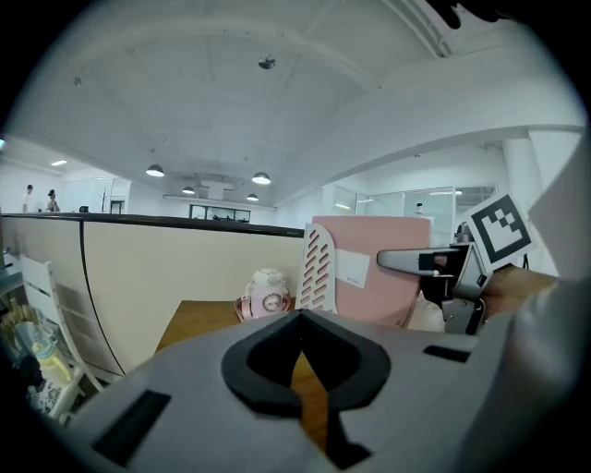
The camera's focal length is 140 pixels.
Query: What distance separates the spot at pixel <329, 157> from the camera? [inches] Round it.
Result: 104 in
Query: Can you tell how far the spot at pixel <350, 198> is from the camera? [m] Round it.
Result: 3.97 m
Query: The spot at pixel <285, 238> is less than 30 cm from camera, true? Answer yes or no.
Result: no
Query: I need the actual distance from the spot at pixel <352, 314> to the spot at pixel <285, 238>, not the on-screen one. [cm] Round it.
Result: 37 cm
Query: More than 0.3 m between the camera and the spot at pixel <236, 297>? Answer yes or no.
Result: yes
